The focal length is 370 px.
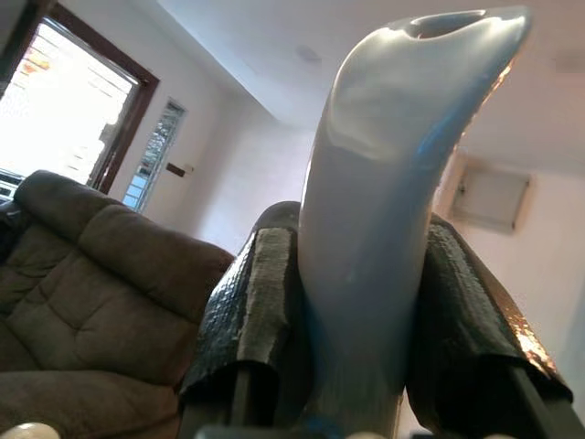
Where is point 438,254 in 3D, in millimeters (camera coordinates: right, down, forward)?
(24, 7, 60)

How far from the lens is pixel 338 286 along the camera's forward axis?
0.200ft

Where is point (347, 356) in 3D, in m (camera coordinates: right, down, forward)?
(0.009, 0.025, 0.063)

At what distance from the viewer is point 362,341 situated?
0.063 m

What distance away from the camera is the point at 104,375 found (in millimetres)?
900

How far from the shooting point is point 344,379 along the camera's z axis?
6.4 cm

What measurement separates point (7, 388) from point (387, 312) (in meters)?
1.042

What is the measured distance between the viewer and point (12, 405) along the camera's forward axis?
0.768 meters

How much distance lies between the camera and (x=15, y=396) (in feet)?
2.578

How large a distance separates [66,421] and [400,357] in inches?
38.13

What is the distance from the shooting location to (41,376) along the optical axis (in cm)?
84.7

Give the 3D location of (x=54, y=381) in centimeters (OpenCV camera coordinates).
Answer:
(-55.0, 38.7, 84.0)

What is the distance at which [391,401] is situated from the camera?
0.208ft

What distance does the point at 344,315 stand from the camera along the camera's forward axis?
0.203 feet
